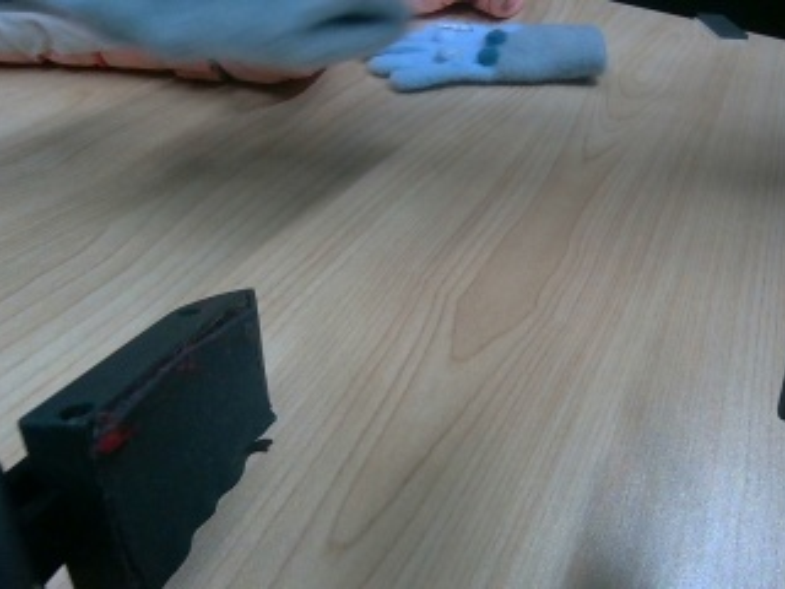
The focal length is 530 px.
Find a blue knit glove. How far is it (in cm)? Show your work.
Location: (452, 52)
Opposite edges: (371, 59), (603, 46)
Apparent size = sqrt((603 - 371)**2 + (59 - 46)**2) = 232 px
Real size ~ 12.6 cm
Depth = focal length * real size / apparent size = 530 * 12.6 / 232 = 28.8 cm
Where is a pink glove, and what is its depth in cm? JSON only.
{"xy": [6, 33], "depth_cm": 24.3}
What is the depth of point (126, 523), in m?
0.060
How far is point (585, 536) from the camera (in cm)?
12.1
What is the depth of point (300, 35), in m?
0.169
